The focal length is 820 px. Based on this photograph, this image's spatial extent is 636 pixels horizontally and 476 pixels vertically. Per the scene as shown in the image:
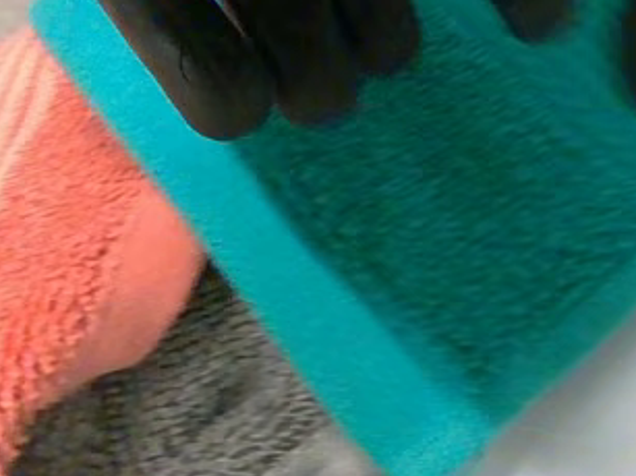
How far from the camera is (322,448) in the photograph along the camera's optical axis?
163 millimetres

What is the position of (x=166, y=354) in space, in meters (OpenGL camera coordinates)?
(-0.028, -0.022, -0.165)

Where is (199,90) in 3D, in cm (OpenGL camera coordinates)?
(-1.7, 2.1, -11.8)

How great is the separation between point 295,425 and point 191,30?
0.083m

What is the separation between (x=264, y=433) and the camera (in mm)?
163

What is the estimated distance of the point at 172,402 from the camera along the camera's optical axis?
0.535ft

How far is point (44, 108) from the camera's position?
0.562ft

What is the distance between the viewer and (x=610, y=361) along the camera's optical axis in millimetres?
141

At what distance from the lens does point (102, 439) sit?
16.1 cm

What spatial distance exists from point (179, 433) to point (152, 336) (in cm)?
1.9

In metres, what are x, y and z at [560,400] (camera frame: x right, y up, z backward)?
(0.044, -0.029, -0.146)

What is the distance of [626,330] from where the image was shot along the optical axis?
5.55 inches

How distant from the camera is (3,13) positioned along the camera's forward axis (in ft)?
1.708

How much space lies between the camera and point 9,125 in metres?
0.175
